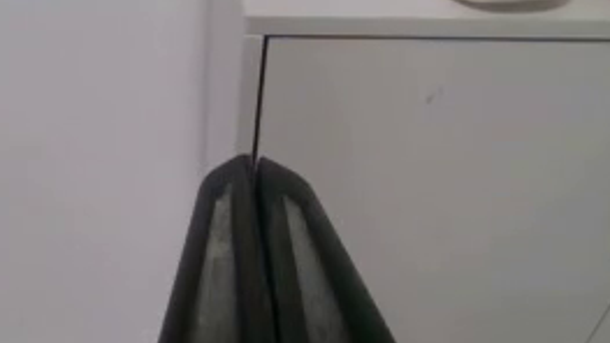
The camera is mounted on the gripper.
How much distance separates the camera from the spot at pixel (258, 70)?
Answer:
Approximately 0.331 m
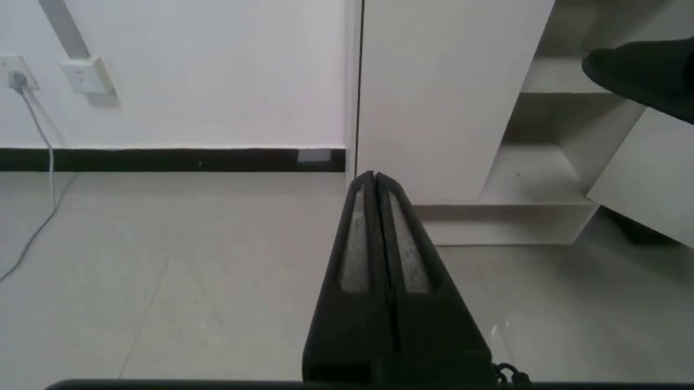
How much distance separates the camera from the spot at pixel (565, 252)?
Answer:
Approximately 0.727 m
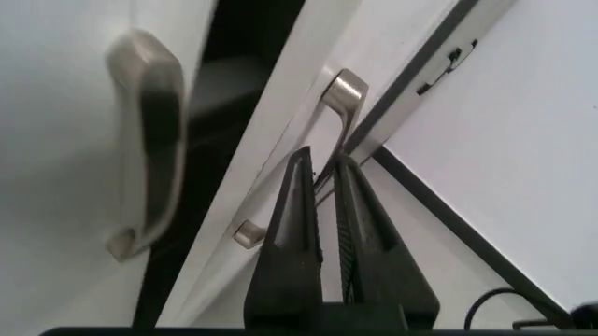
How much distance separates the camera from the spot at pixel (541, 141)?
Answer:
Approximately 0.911 m
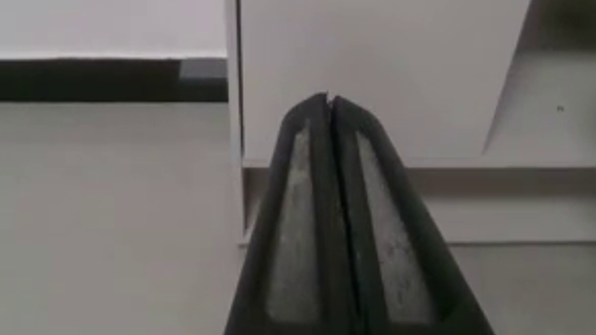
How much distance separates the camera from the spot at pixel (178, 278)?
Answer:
Approximately 0.682 m
